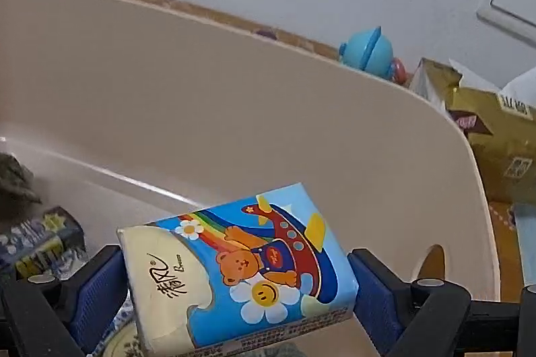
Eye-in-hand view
1. Judging by the image, how wide do you think the blue cartoon-bear tissue pack is? [mm] Number only.
57
2. how far apart the beige plastic bin located at 135,110 and the blue cartoon-bear tissue pack located at 255,272
[mm] Number only.
178
3. Of the beige plastic bin and the blue cartoon-bear tissue pack, which one is farther from the camera?
beige plastic bin
